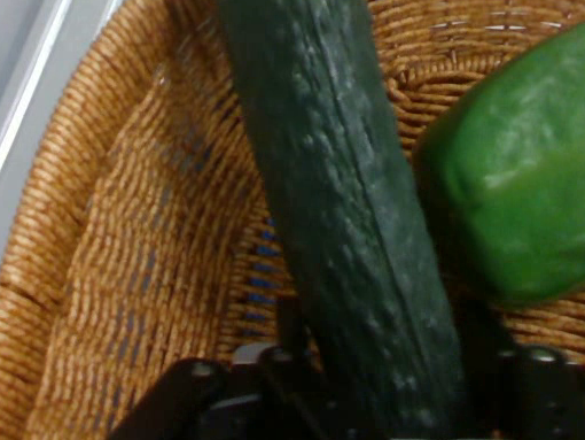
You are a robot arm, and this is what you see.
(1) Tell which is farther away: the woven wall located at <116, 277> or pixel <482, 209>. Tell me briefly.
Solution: The woven wall located at <116, 277> is the more distant one.
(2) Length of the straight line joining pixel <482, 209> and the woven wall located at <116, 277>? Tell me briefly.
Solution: Best guess: 0.106m.
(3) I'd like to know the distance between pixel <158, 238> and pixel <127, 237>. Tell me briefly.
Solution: Roughly 0.012m in a straight line.
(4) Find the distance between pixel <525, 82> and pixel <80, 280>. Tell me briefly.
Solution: Roughly 0.130m in a straight line.
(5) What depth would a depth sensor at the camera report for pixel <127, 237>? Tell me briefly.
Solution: I'd estimate 0.209m.
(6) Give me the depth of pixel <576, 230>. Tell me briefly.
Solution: 0.173m.
